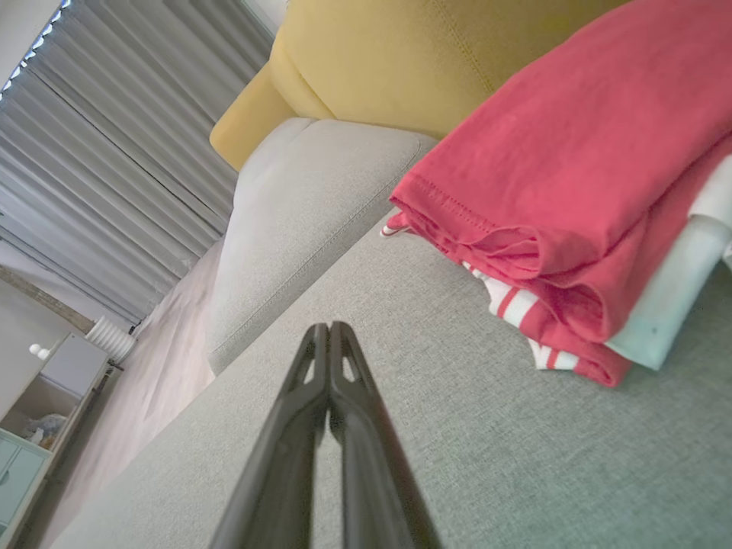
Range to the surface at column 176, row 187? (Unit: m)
It's about 3.348 m away.
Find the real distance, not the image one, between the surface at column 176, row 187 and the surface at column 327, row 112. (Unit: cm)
Roughly 240.1 cm.
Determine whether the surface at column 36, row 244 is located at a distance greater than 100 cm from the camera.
yes
